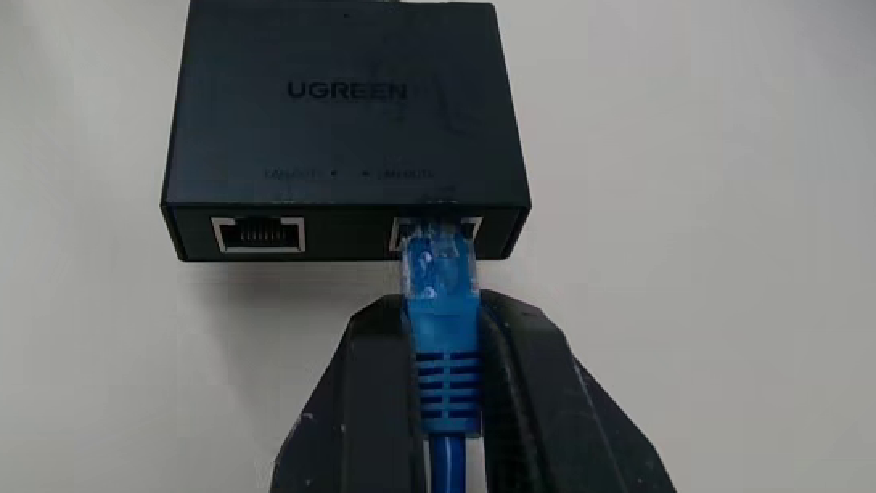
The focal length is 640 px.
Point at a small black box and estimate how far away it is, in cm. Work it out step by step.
Pixel: (338, 121)
Opposite edges: (172, 128), (516, 128)
Apparent size = 516 - 172 = 344 px
Real size: about 5.5 cm
Distance = focal length * real size / apparent size = 640 * 5.5 / 344 = 10.2 cm
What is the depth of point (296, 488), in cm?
6.1
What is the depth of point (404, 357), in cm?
7.4
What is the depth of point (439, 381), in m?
0.085
